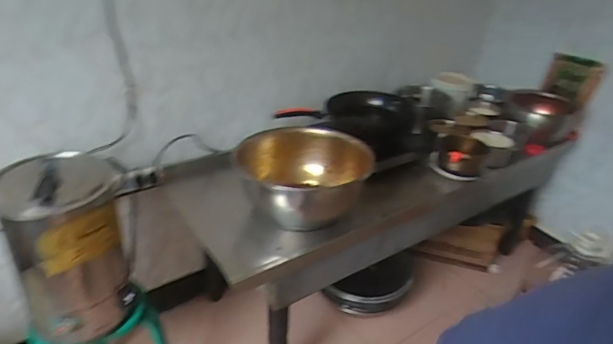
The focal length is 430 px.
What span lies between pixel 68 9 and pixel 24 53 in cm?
15.2

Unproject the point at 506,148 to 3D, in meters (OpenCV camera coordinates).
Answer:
(0.640, -0.074, 1.390)

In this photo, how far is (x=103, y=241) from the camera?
0.942m

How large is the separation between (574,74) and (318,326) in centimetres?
136.3

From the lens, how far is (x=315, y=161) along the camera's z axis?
4.368 ft

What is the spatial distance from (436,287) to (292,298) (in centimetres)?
76.0

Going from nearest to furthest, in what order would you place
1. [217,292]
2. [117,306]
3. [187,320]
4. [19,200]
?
[19,200], [117,306], [187,320], [217,292]

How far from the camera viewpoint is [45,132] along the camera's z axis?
1137 mm

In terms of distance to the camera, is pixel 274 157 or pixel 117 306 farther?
pixel 274 157

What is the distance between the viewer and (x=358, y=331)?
154.0cm

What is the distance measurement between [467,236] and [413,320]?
1.443ft

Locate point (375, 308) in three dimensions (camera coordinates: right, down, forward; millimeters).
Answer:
(240, 475, 1515)

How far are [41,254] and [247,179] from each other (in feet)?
1.532

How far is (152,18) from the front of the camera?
126.0 centimetres

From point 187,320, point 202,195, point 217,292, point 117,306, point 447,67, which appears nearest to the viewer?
point 117,306

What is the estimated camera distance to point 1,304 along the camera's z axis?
1.235 m

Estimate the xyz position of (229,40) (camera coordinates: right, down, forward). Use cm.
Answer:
(-24.8, -42.4, 139.9)

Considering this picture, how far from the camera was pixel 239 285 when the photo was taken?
1.041 meters

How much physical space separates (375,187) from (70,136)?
87.6 centimetres

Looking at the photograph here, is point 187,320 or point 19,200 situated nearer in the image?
point 19,200

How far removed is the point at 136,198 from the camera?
138.4 centimetres

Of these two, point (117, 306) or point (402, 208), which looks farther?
point (402, 208)

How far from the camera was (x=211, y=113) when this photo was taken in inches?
58.58
